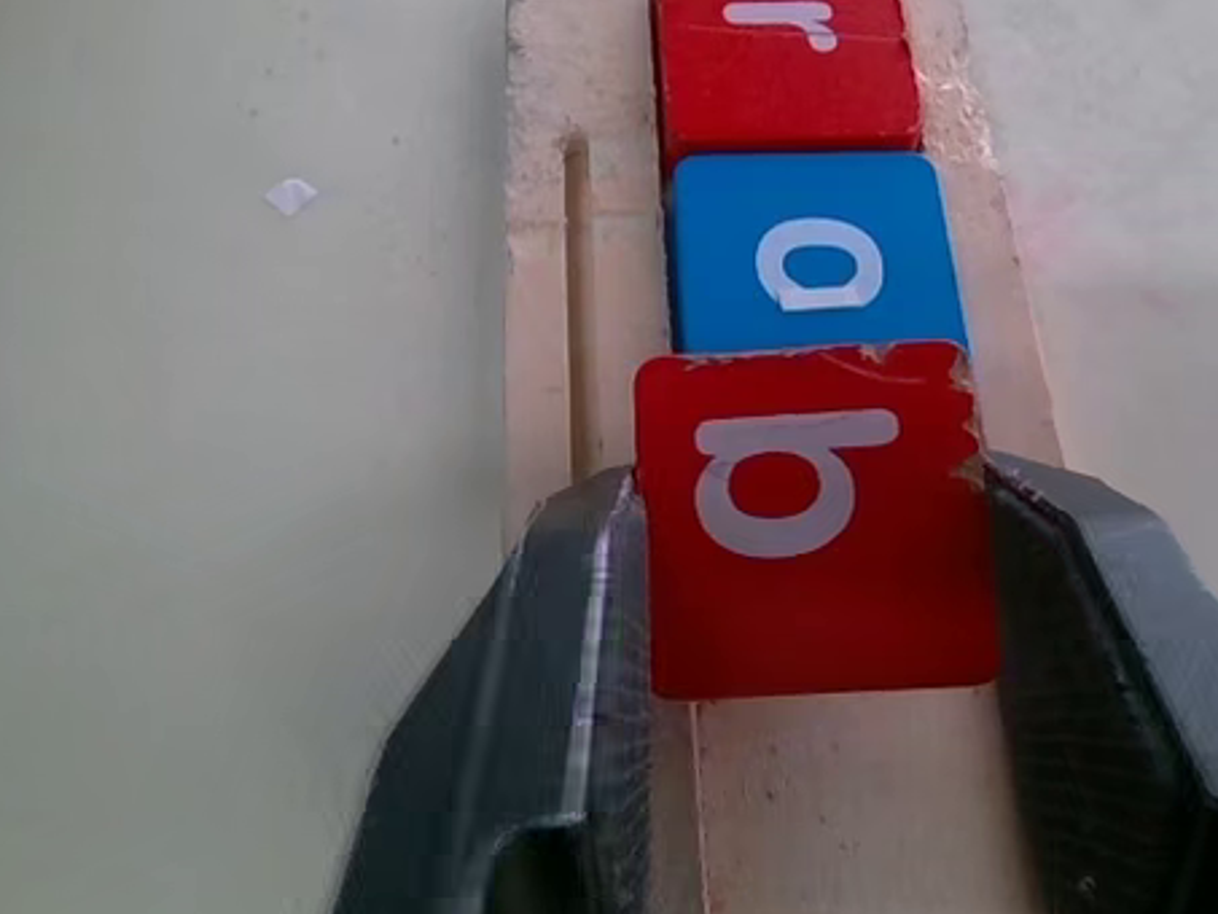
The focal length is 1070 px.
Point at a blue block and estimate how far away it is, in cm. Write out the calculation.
Location: (797, 251)
Endpoints: (670, 256), (949, 247)
Apparent span = √((949 − 670)² + (256 − 247)²) = 279 px
Actual span ≈ 3.2 cm
Distance from the camera = focal length × actual span ÷ apparent span = 1070 × 3.2 ÷ 279 = 12.3 cm
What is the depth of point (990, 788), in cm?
10.2
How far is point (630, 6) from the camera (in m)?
0.14
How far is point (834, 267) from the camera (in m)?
0.12
